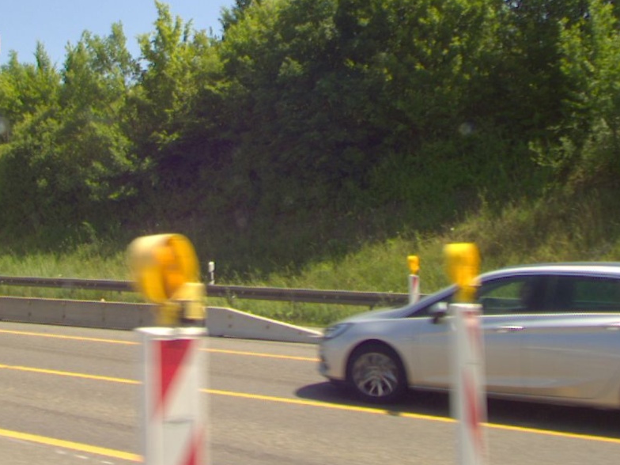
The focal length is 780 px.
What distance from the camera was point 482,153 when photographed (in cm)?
2551

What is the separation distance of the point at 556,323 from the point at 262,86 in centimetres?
2100

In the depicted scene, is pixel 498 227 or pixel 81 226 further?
pixel 81 226

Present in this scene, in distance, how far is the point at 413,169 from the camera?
85.2ft

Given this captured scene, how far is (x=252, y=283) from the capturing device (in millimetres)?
23080

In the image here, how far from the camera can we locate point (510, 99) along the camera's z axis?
26.0m

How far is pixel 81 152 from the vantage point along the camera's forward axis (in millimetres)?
32577

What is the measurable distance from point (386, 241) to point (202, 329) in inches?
838

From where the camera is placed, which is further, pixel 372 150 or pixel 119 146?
pixel 119 146

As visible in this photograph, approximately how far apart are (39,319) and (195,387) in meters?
8.82

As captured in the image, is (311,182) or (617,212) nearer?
(617,212)

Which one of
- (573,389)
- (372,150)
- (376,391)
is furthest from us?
(372,150)

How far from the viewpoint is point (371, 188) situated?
26.2 metres

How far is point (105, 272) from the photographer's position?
26475mm

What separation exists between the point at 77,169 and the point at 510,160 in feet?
58.6

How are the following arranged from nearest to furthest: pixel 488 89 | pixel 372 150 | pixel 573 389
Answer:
pixel 573 389, pixel 488 89, pixel 372 150

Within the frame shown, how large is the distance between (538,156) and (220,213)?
35.8 ft

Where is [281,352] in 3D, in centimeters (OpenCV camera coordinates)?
(-48, 189, 1283)

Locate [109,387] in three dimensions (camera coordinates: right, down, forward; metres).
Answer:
(-2.33, 1.74, 8.79)

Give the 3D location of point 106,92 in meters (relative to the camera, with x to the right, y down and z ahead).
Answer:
(-8.20, -5.45, 30.48)

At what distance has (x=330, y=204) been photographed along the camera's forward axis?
26307mm

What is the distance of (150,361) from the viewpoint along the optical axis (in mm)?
11158

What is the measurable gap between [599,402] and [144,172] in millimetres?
24913
